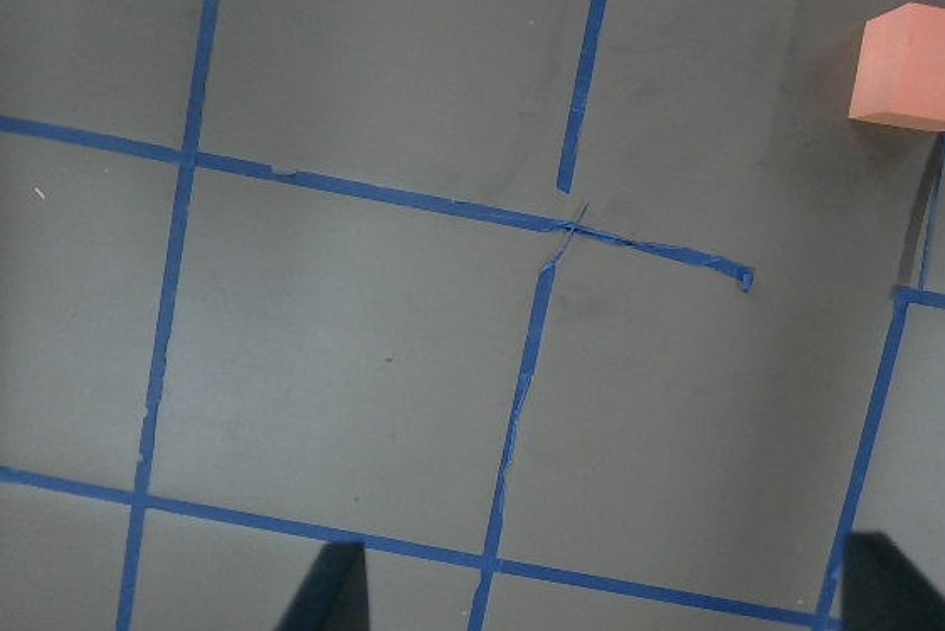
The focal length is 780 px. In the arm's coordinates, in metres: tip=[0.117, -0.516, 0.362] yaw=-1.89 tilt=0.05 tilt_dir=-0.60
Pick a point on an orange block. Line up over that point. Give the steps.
Orange block: at (929, 59)
Spot straight below the gripper: (557, 330)
Error right in the picture ≈ 0.214 m
Error up in the picture ≈ 0.158 m
Picture right, in the arm's axes = (cos(yaw), sin(yaw)) = (cos(-1.89), sin(-1.89)) = (-0.314, -0.949)
Picture up, in the arm's axes = (-sin(yaw), cos(yaw)) = (0.949, -0.314)
Move = error right · picture right + error up · picture up = 0.214 · (-0.314, -0.949) + 0.158 · (0.949, -0.314) = (0.083, -0.253) m
Goal = tip + move = (0.117, -0.516) + (0.083, -0.253) = (0.200, -0.769) m
Distance to move = √(0.083² + (-0.253)²) = 0.266 m
Lined up to begin with (within 0.02 m)? 0.266 ≥ 0.02, so no
